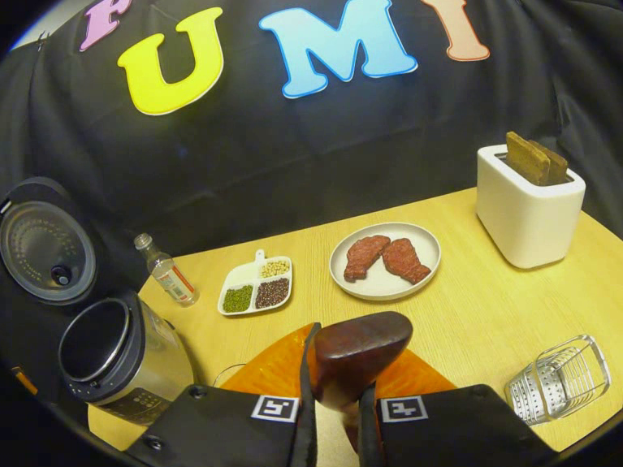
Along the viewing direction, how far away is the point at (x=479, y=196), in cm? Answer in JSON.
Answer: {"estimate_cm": 45.5}
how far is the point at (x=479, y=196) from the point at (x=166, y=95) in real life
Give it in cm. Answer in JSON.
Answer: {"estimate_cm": 81.4}
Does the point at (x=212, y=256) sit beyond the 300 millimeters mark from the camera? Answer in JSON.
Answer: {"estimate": true}
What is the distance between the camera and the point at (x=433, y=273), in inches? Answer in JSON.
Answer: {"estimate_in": 15.3}
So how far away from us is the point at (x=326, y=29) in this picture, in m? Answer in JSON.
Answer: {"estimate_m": 0.461}
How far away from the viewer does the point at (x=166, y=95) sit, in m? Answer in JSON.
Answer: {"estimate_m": 0.523}
